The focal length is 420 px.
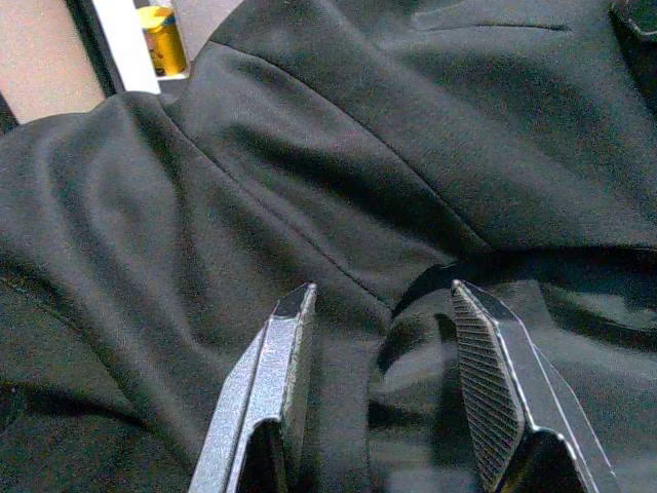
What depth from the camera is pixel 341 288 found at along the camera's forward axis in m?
0.119

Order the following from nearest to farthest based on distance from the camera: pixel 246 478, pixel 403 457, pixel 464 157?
pixel 246 478, pixel 403 457, pixel 464 157

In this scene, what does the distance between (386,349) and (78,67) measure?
1022mm

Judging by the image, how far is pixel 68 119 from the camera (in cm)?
15.1

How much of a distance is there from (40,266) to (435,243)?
110mm

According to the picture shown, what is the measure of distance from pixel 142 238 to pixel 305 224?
0.047 meters

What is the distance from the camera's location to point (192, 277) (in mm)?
117

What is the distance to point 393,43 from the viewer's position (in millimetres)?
141

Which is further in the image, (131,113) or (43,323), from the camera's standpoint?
(131,113)

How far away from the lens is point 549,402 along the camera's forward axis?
0.067 metres

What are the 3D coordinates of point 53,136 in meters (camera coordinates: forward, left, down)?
(0.140, 0.095, -0.037)

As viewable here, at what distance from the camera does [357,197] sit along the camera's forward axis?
12.5cm

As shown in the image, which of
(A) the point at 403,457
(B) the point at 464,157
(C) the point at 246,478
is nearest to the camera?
(C) the point at 246,478

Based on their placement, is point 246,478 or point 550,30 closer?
point 246,478

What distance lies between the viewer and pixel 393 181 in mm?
123

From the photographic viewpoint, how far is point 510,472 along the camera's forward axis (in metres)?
0.070

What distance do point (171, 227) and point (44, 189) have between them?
4.1cm

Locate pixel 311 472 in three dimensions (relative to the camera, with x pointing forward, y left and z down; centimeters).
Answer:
(9.2, 0.5, 5.0)

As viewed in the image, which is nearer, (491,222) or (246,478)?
(246,478)

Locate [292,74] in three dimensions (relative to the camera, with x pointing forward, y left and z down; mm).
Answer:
(138, 14, -56)

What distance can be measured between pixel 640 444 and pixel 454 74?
11.5cm

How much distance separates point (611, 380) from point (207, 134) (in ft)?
0.440

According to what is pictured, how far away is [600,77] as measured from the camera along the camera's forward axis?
13.5 cm
